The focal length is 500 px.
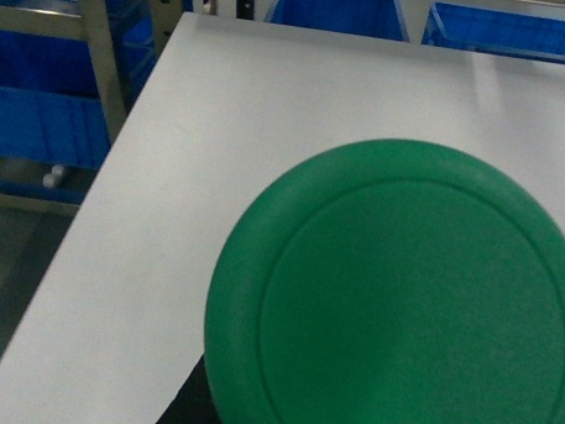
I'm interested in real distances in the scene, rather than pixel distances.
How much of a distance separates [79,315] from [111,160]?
14.5 cm

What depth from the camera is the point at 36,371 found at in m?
0.290

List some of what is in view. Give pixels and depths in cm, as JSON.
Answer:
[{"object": "white table", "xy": [287, 93], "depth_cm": 48.5}, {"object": "green button cap", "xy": [404, 314], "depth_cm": 6.6}]

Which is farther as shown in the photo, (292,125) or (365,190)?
(292,125)

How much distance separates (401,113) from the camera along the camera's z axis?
479 mm

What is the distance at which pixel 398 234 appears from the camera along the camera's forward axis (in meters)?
0.067

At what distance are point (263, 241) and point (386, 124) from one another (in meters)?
0.421

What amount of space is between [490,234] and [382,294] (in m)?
0.016

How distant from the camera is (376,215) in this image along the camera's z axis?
0.067 metres

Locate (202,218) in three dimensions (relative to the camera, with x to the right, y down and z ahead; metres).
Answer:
(-0.061, 0.005, 0.376)

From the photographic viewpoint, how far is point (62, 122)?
984mm

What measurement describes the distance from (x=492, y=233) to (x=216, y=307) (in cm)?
3.8

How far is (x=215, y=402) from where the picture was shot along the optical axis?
6.7 cm

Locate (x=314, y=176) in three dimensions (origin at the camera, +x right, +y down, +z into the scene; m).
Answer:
(0.004, -0.005, 0.069)

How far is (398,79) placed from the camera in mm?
515

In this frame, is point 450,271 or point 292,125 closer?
point 450,271

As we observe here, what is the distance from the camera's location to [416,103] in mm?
491

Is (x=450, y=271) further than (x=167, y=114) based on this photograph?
No
